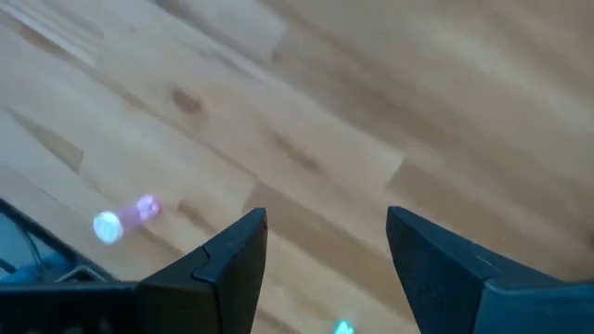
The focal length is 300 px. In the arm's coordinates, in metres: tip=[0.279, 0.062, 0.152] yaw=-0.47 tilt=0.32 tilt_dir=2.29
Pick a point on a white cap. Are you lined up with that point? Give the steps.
White cap: pixel (108, 227)
Where the gripper would land: (370, 146)
Gap right in the picture ≈ -0.224 m
Gap up in the picture ≈ -0.074 m
Picture right, in the arm's axes = (cos(yaw), sin(yaw)) = (cos(-0.47), sin(-0.47)) = (0.892, -0.453)
Picture up, in the arm's axes = (-sin(yaw), cos(yaw)) = (0.453, 0.892)
Move = gap right × picture right + gap up × picture up = -0.224 × (0.892, -0.453) + (-0.074) × (0.453, 0.892) = (-0.233, 0.035) m
Goal = tip + move = (0.279, 0.062) + (-0.233, 0.035) = (0.046, 0.097) m
Distance to move = √((-0.233)² + 0.035²) = 0.236 m
Lined up (within 0.02 m)? 0.236 ≥ 0.02, so no
